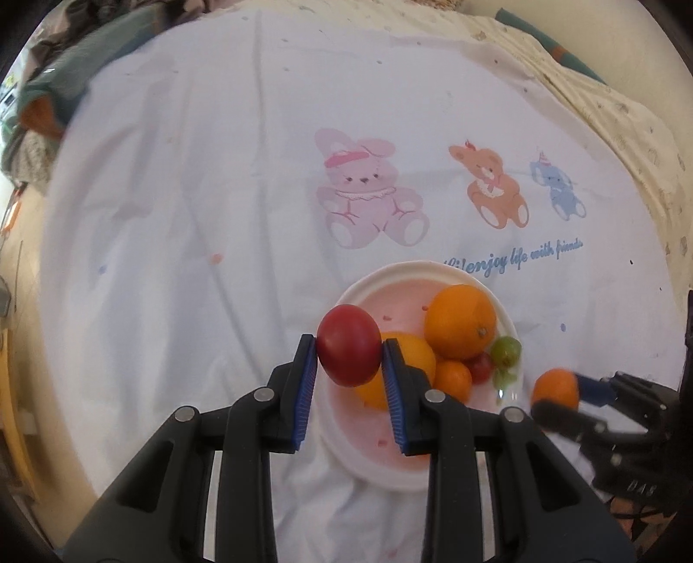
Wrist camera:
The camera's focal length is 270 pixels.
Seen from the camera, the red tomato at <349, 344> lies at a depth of 0.108 metres.
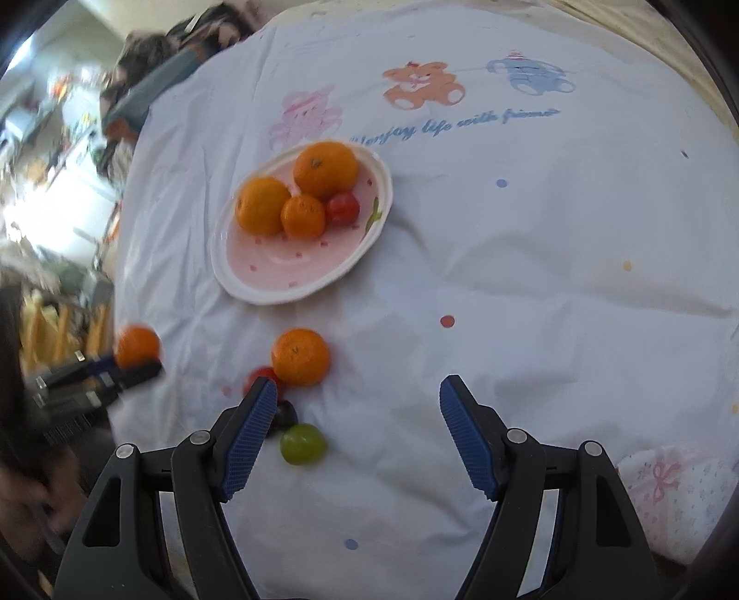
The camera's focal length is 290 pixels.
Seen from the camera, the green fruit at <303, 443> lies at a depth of 0.174 metres.
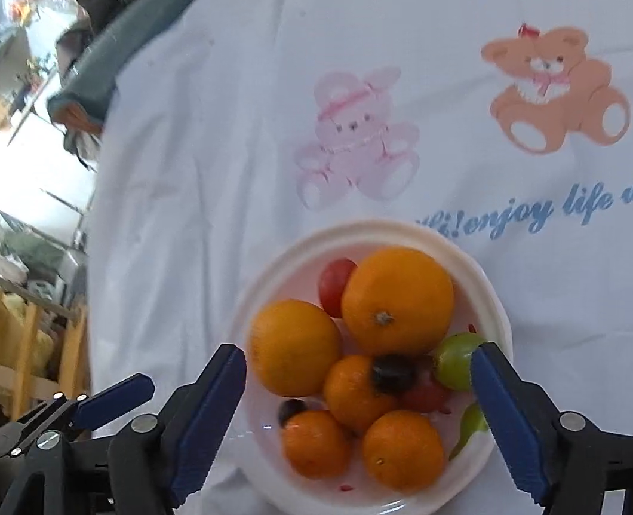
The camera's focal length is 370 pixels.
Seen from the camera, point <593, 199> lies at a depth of 0.168 metres.
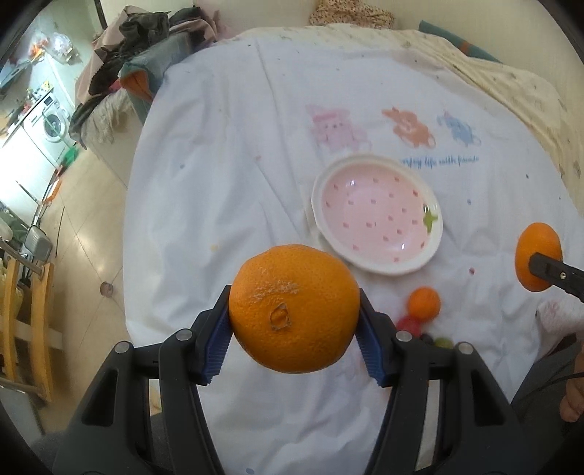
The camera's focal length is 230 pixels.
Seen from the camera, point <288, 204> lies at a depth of 0.310 metres.
